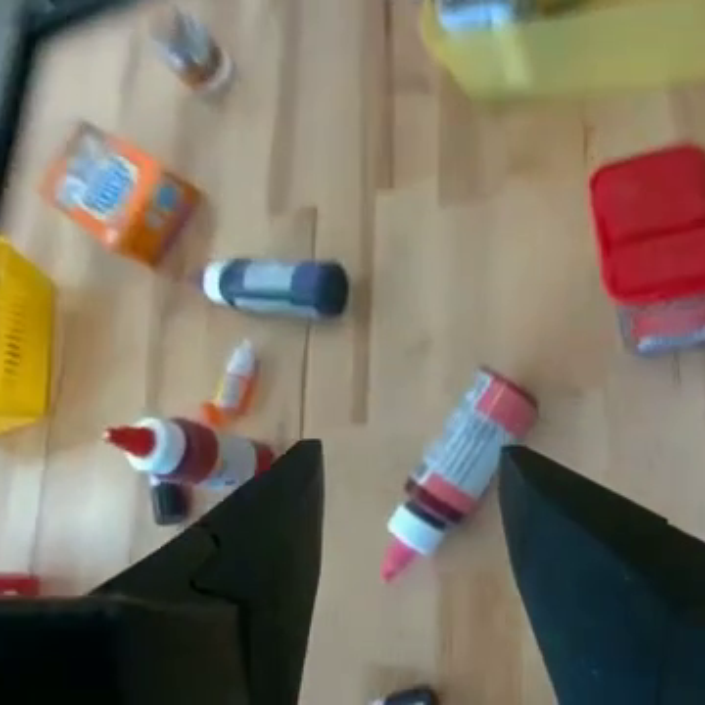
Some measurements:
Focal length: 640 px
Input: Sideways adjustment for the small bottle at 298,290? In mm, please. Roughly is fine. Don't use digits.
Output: forty-five millimetres to the left
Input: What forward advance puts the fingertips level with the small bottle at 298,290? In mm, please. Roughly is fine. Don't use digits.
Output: two hundred seventy-eight millimetres
